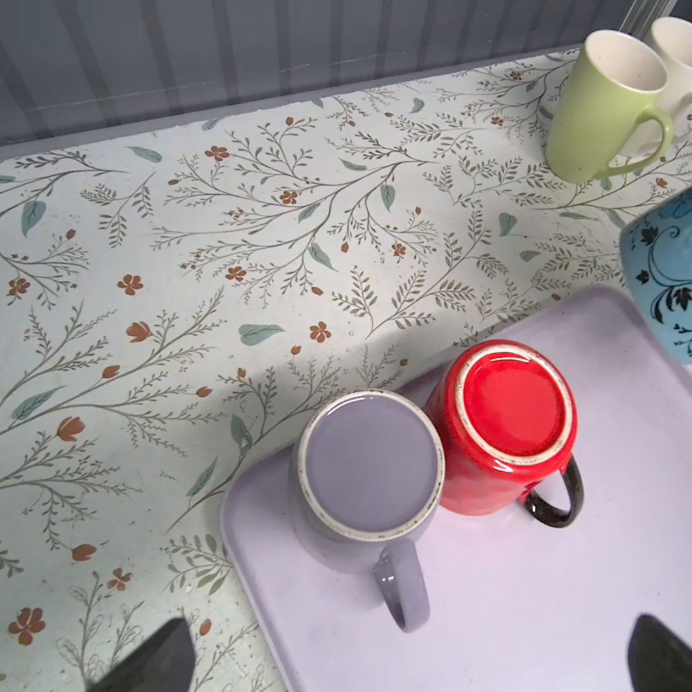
Counting only the direction the gripper points, the purple mug at column 369, row 466 is ahead of the jaw tips by 4.7 inches.
The off-center distance of the purple mug at column 369, row 466 from the gripper centerline is 0.7 inches left.
